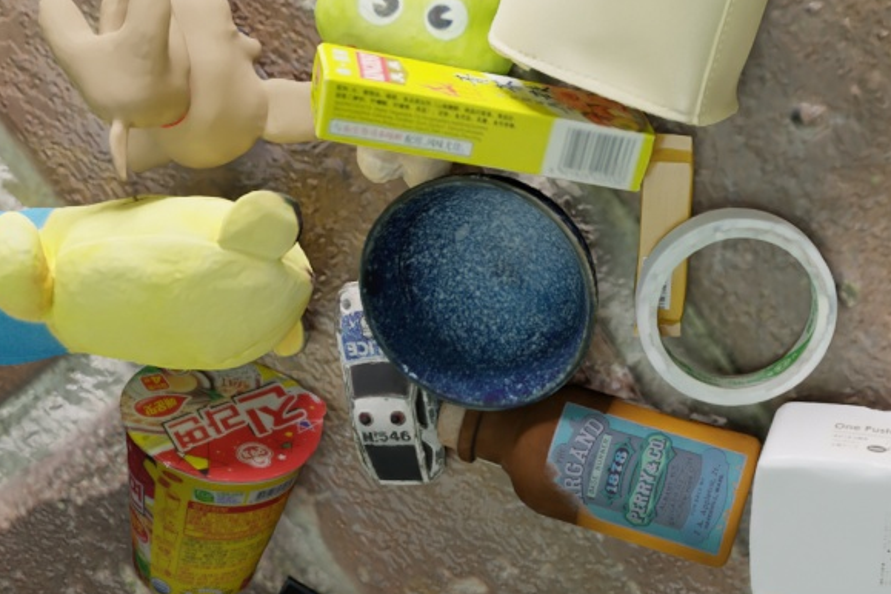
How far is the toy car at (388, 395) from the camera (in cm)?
72.5
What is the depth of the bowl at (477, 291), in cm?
67.4
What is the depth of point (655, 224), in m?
0.66
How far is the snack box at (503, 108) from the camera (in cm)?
62.0
